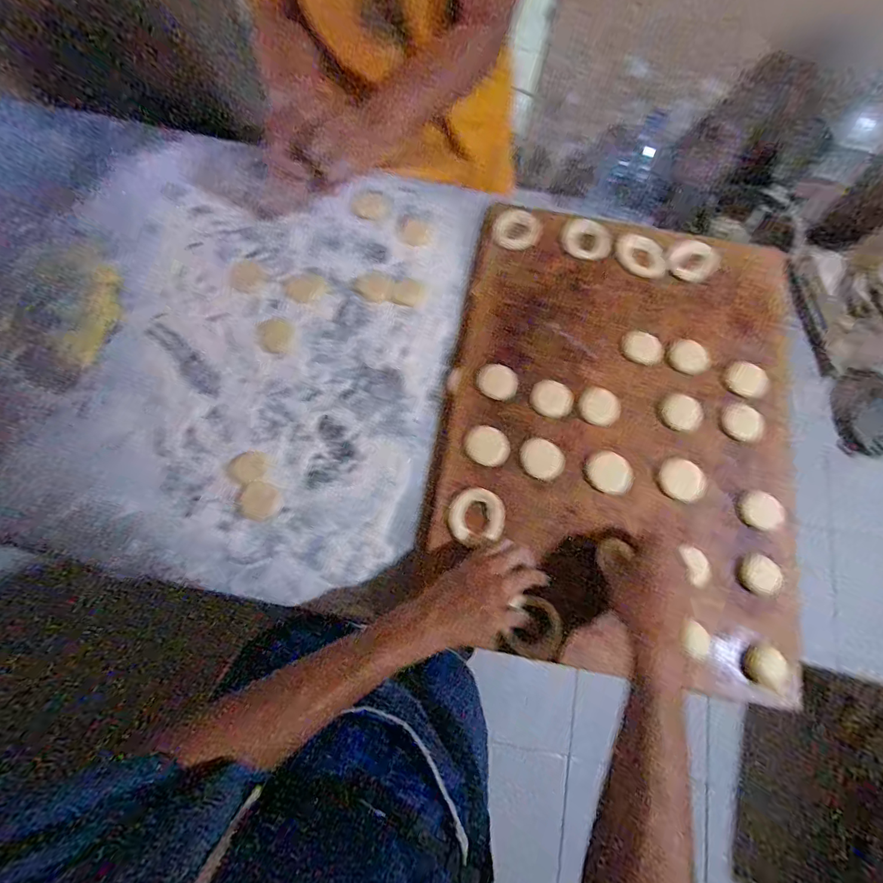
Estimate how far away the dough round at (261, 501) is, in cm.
52.1
